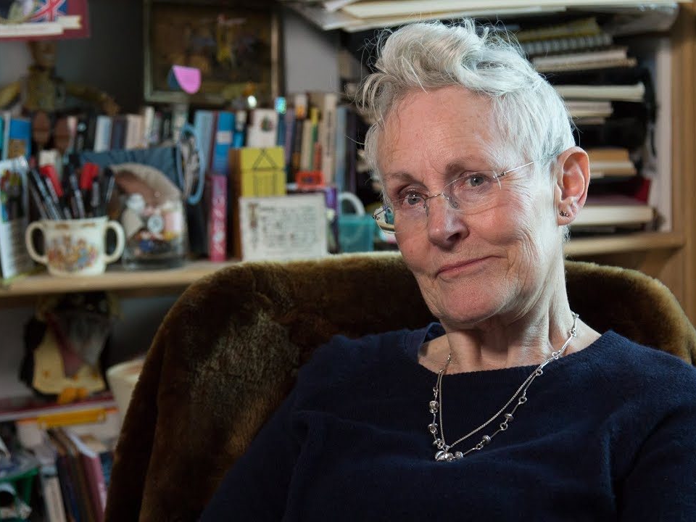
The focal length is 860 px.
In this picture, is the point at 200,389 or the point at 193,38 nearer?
the point at 200,389

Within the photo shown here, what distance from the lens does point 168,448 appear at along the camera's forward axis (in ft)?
3.53

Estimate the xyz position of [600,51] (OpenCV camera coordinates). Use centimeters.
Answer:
(60, -49, 203)

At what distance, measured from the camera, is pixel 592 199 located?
2063 millimetres

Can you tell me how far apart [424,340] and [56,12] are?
41.8 inches

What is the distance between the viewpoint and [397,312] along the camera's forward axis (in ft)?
3.98

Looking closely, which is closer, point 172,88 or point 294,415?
point 294,415

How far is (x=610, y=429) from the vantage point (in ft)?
2.87

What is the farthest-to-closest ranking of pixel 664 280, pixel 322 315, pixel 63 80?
pixel 664 280, pixel 63 80, pixel 322 315

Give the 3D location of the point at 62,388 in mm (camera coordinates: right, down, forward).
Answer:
(-628, 280, 1888)

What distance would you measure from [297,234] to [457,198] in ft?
2.86

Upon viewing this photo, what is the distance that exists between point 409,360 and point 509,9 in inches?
41.0

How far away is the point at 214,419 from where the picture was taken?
1.10 meters

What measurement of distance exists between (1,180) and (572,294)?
1068 mm

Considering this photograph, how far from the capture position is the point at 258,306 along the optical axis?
1141 millimetres

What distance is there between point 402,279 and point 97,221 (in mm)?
699

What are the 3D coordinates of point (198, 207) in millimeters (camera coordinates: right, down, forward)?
(-318, -113, 1822)

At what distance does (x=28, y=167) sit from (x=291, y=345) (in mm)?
796

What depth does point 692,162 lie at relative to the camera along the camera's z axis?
212 centimetres

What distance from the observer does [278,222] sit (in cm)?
179

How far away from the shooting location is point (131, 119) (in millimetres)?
1788

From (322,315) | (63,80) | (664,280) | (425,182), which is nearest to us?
(425,182)

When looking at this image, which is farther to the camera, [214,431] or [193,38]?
[193,38]
